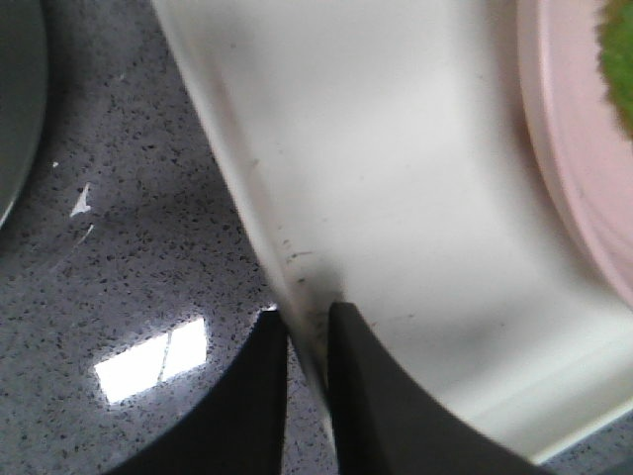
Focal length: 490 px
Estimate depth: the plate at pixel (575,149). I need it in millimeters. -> 123 mm.
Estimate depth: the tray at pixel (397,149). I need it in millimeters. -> 124 mm.
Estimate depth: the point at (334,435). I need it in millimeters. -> 108 mm.
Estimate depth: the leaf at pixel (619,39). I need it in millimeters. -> 118 mm.
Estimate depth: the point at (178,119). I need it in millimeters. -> 194 mm.
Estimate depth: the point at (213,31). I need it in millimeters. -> 111 mm.
